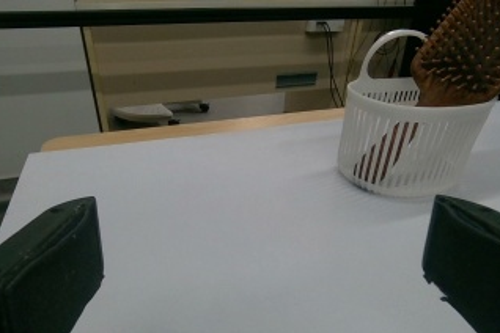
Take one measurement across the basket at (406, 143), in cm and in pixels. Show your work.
Real span ≈ 12.5 cm
Edge pixels: (348, 89), (470, 146)
Apparent span = √((470 - 348)² + (146 - 89)²) = 135 px
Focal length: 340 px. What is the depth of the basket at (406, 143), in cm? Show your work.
Depth = focal length × real span / apparent span = 340 × 12.5 / 135 = 31.5 cm
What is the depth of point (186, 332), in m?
0.207
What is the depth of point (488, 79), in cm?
29.5
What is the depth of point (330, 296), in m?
0.231
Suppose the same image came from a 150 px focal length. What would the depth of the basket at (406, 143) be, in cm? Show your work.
Depth = focal length × real span / apparent span = 150 × 12.5 / 135 = 13.9 cm
